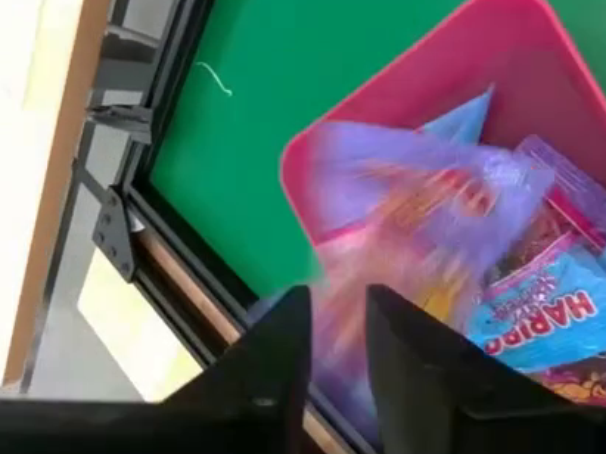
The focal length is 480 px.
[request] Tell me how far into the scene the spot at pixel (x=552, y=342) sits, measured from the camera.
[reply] 20.8 cm.
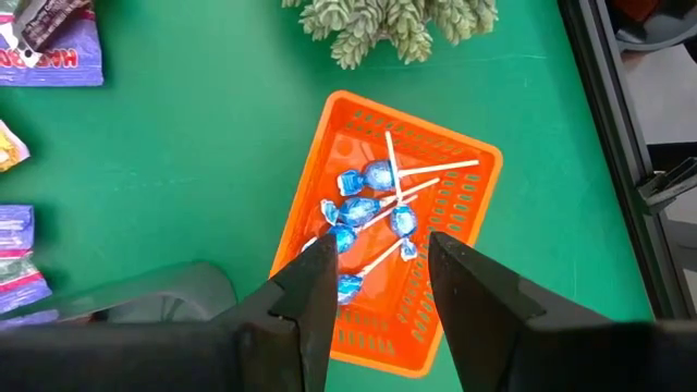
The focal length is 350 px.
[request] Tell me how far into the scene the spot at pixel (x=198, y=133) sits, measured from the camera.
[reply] 24.7 cm.
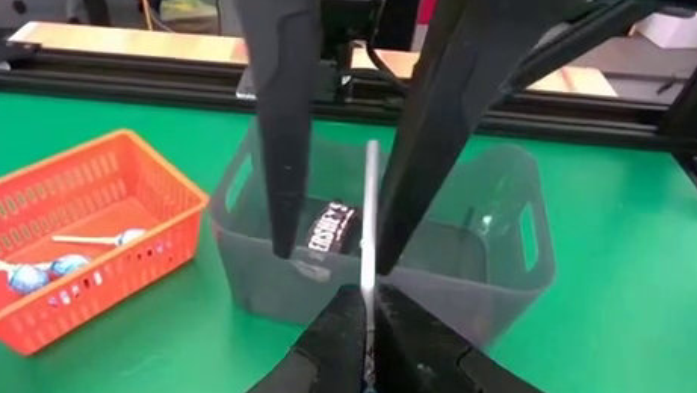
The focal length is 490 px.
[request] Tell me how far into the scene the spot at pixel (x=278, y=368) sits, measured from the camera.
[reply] 6.6 cm.
